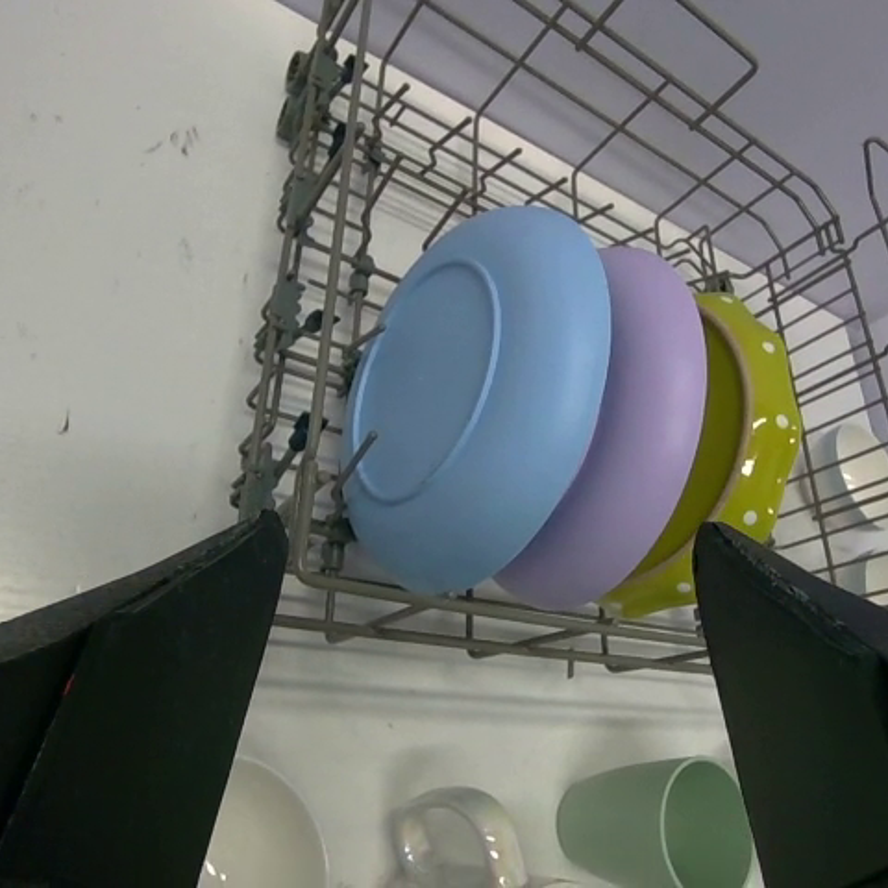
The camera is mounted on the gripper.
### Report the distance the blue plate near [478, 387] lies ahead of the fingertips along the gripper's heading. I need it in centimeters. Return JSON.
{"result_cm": 13.2}

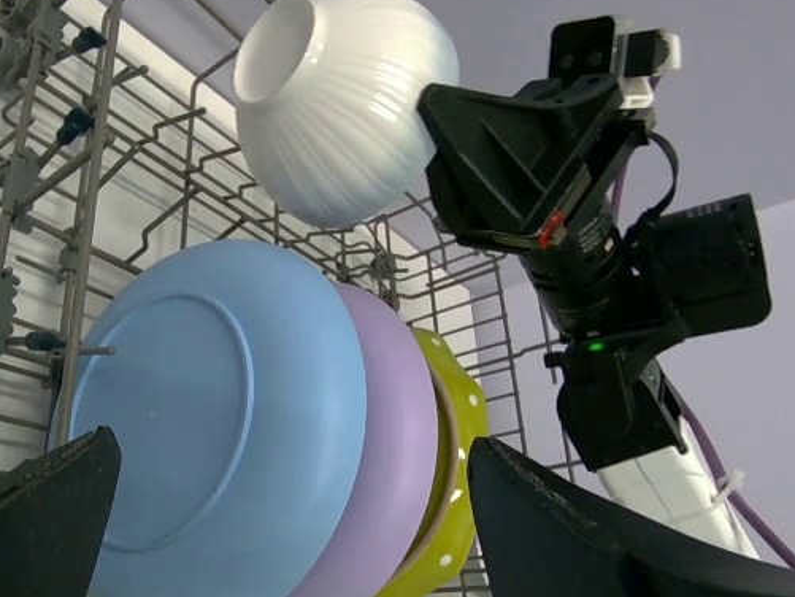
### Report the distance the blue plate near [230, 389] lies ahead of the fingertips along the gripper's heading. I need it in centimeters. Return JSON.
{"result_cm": 7.9}

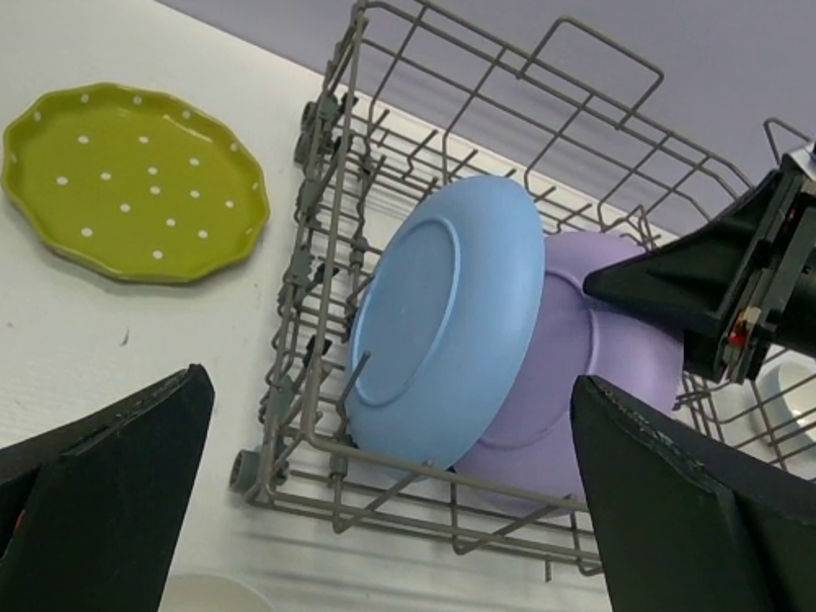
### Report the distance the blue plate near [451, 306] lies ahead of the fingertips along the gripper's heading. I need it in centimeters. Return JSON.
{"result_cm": 13.8}

